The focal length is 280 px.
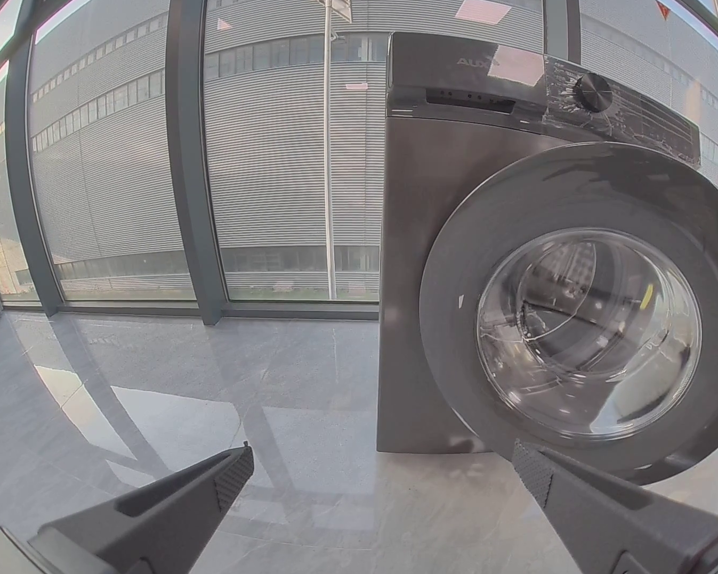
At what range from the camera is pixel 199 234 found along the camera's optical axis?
110.0cm

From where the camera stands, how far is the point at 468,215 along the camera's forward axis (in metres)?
0.337

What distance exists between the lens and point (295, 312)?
1262 millimetres

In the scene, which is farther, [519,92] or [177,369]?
[177,369]

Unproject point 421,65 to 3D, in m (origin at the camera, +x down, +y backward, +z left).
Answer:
(-0.283, -0.294, -0.074)

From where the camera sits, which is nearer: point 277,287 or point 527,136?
point 527,136

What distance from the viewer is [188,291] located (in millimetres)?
1316

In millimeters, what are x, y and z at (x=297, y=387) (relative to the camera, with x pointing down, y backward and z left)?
(326, -860, 203)

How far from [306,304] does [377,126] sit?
2.702 ft

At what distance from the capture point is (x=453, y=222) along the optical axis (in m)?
0.348

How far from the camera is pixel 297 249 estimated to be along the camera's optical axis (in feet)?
3.984

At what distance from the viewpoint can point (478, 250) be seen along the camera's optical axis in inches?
13.81

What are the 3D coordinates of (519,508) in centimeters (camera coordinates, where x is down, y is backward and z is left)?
(49.8, -44.8, -35.9)

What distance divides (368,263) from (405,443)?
0.787 metres

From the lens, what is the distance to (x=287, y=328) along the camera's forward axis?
1195mm

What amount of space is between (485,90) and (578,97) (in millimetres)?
144

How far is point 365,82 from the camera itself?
36.07 inches

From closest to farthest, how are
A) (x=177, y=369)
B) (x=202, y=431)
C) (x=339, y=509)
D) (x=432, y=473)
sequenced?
(x=339, y=509) → (x=432, y=473) → (x=202, y=431) → (x=177, y=369)

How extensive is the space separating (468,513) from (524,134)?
724 millimetres

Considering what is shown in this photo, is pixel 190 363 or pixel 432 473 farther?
pixel 190 363

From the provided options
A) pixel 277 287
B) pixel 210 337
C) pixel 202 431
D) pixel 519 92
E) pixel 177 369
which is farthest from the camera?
pixel 277 287

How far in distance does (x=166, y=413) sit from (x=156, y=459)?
17.8 centimetres

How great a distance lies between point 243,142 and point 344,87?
452 millimetres
